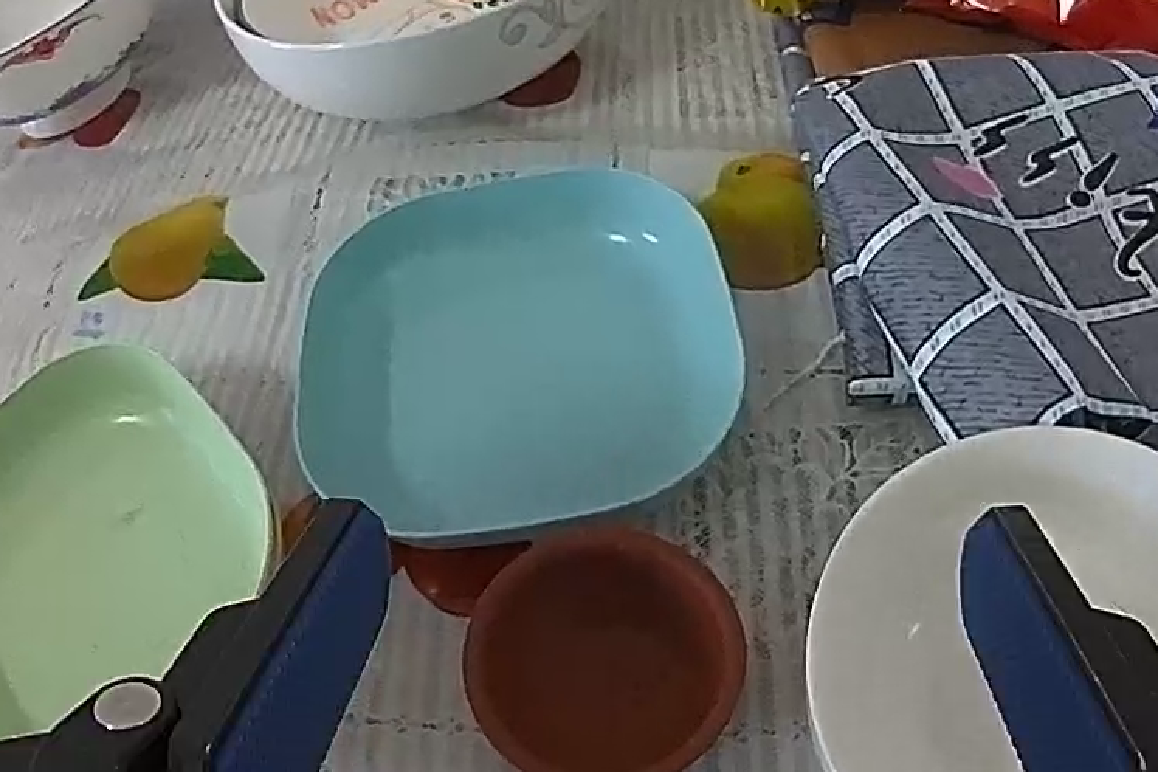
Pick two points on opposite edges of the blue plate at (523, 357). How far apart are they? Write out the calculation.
Actual size ≈ 14.4 cm
Edge pixels: (299, 401), (733, 314)
Size in pixels = √((733 - 299)² + (401 - 314)²) = 443 px
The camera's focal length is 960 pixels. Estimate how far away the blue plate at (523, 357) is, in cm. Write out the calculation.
Depth = focal length × actual size / size in pixels = 960 × 14.4 / 443 = 31.2 cm
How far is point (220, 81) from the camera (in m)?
0.463
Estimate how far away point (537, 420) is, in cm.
30.6
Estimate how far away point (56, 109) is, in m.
0.417
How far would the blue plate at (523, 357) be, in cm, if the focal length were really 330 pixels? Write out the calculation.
Depth = focal length × actual size / size in pixels = 330 × 14.4 / 443 = 10.7 cm
